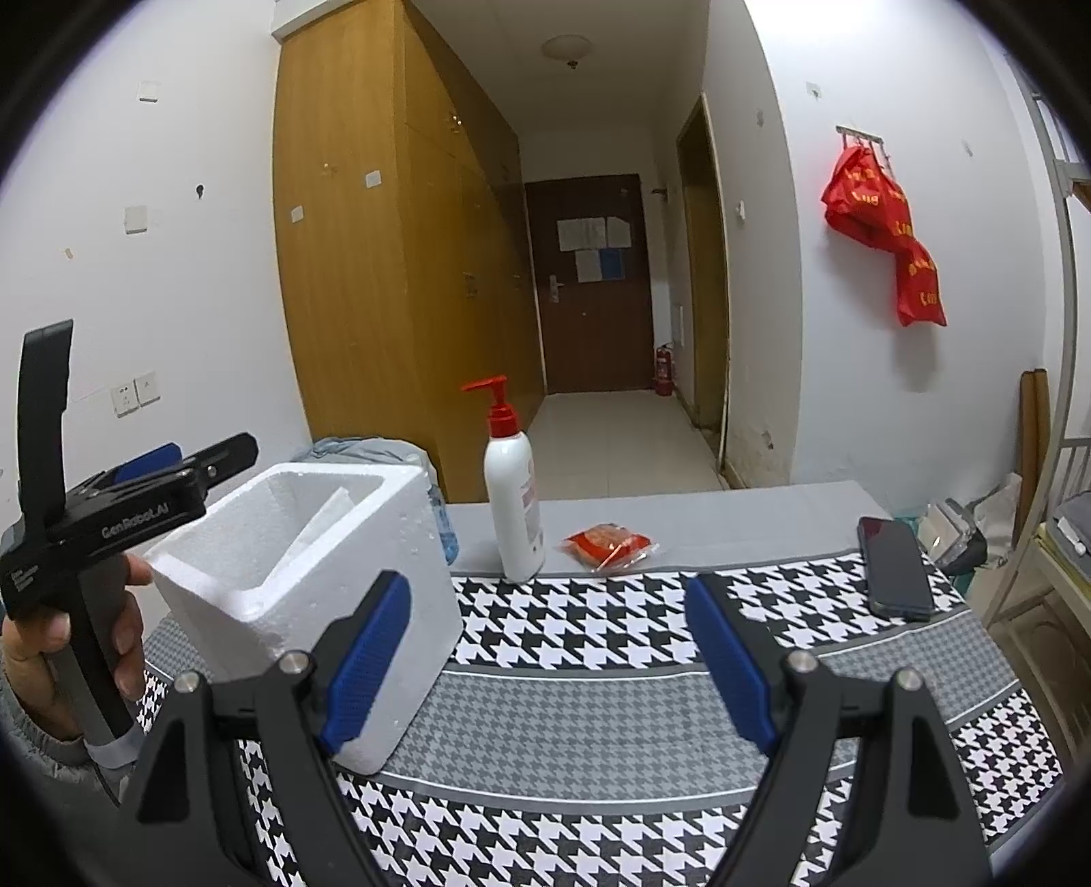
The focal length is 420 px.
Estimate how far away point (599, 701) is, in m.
0.271
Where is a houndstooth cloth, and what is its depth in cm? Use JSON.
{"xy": [615, 635], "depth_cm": 33.0}
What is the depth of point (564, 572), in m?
0.419
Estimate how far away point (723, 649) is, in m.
0.087
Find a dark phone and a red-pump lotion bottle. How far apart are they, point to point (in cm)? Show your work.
Dark phone: at (893, 565), depth ≈ 30.9 cm
Red-pump lotion bottle: at (513, 505), depth ≈ 37.5 cm
Gap in the image plane ≈ 39.3 cm
Depth gap = 37.5 - 30.9 = 6.6 cm
Total distance = sqrt(gap in the image plane^2 + depth gap^2) = sqrt(39.3^2 + 6.6^2) = 39.9 cm
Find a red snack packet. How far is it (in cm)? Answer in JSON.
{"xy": [607, 544], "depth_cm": 41.4}
